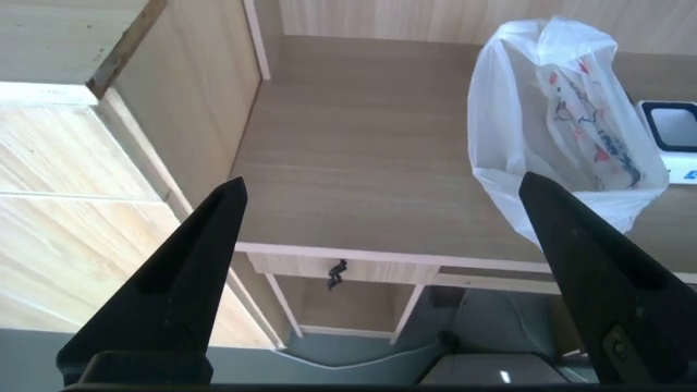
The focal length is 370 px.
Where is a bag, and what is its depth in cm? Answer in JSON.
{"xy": [555, 126], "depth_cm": 52.8}
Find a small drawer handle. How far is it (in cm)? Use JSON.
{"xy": [334, 278], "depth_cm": 50.0}
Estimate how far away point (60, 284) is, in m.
0.608
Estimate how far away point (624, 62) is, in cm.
66.8
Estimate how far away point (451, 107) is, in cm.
60.0
